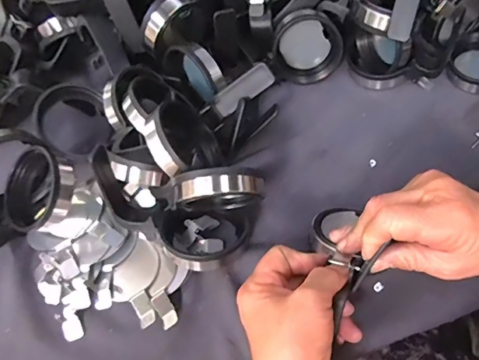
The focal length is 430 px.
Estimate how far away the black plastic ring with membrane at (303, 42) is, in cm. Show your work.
Edges: (307, 8), (307, 84)
True span: about 7.9 cm
Apparent span = 84 - 8 = 76 px
Distance from the camera = focal length * true span / apparent span = 430 * 7.9 / 76 = 44.7 cm
